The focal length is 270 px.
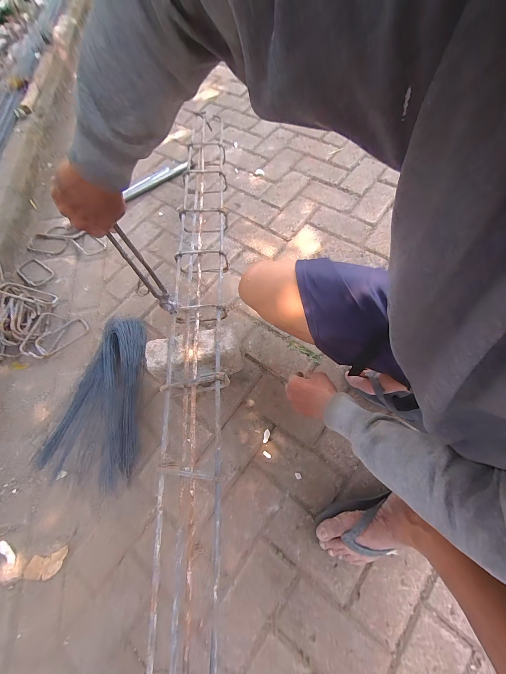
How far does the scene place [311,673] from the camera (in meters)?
0.482

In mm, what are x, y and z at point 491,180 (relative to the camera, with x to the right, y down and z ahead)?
(127, -84, 142)

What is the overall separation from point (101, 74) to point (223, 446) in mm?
666

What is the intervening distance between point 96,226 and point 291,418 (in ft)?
1.876

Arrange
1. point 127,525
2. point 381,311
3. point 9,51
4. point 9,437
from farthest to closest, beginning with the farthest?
point 9,51 > point 9,437 > point 127,525 > point 381,311

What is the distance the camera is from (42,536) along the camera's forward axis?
59.9cm

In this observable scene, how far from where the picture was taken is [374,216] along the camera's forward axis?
899mm

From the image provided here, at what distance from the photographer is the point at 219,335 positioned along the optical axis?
0.603 meters

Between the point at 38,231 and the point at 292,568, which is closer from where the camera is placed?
the point at 292,568

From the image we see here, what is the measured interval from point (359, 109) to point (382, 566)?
0.744 m

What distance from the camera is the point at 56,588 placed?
56.1 cm

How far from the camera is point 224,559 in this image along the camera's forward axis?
0.570 metres

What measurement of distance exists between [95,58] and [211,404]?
0.634m

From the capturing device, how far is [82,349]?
772 millimetres

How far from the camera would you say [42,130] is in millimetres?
1052

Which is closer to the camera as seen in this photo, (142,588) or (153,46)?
(153,46)

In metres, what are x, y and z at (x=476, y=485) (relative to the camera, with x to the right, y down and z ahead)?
(0.229, 0.153, 0.271)

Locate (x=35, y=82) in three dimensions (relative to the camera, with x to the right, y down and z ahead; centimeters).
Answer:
(-84.7, -99.3, 103.4)

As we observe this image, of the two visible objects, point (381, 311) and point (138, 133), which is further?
point (381, 311)

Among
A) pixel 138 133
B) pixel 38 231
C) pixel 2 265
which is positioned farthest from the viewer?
pixel 38 231

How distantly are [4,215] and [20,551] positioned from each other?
973 millimetres

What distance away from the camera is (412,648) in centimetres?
48.5

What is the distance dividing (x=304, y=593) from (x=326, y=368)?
0.473 m
